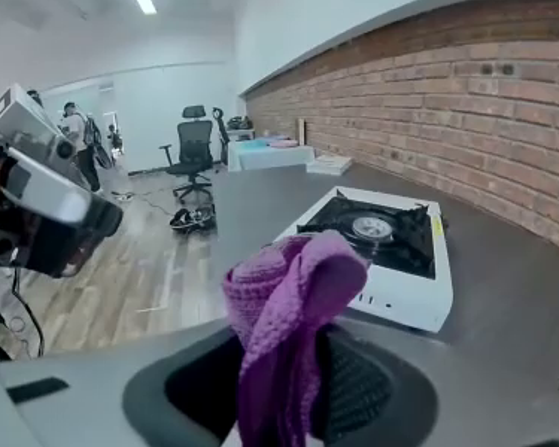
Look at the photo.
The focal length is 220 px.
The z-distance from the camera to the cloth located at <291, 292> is 7.4 cm.
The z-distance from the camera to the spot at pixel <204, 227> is 215.5 cm.
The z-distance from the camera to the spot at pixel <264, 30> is 190.2 cm.
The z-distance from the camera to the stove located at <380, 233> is 36.9 cm.
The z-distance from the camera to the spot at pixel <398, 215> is 39.6 cm.
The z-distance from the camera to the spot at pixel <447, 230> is 51.2 cm.
